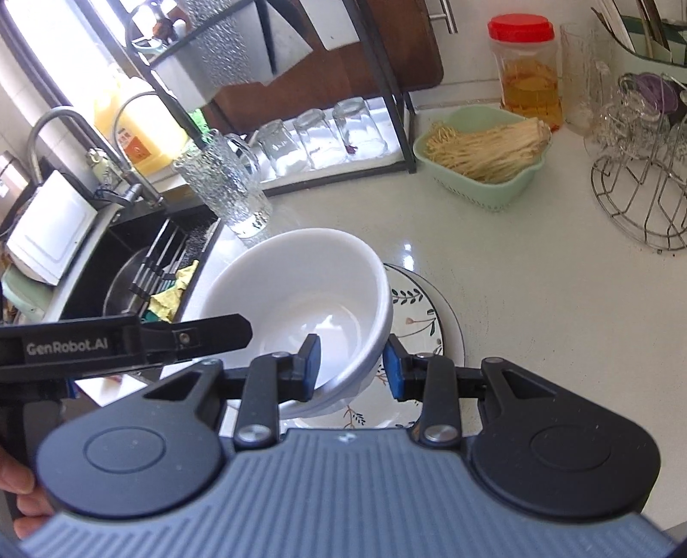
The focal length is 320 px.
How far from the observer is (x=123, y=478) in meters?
0.034

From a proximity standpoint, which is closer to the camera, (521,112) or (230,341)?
(230,341)

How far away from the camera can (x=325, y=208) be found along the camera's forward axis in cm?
43.1

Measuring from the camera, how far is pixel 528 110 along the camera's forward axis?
13.58 inches

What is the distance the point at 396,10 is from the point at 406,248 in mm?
309

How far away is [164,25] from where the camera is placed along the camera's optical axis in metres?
0.269

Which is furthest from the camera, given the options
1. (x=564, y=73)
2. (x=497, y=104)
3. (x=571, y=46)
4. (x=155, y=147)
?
(x=155, y=147)

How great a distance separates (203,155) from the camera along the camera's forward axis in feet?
1.155

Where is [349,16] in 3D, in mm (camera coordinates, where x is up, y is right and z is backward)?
(250, 2, -250)

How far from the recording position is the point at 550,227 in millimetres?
288

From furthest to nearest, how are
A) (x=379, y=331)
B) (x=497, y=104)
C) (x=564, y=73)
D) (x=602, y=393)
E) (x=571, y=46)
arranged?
(x=497, y=104) > (x=564, y=73) > (x=571, y=46) > (x=602, y=393) > (x=379, y=331)

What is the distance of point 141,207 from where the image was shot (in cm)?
76.4

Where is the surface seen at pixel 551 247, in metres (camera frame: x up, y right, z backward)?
(0.016, 0.207, -0.275)

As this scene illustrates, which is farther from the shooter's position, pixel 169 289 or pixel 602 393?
pixel 169 289

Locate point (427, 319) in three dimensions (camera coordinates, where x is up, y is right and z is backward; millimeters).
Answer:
(-44, 62, -241)

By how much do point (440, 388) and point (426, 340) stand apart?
0.560ft

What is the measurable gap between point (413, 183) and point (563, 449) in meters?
0.383

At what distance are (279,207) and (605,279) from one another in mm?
440

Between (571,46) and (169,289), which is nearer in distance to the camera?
(571,46)

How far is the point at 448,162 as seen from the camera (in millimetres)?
322

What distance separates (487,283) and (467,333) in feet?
0.179

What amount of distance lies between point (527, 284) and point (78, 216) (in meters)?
1.271

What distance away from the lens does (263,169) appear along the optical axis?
1.703ft
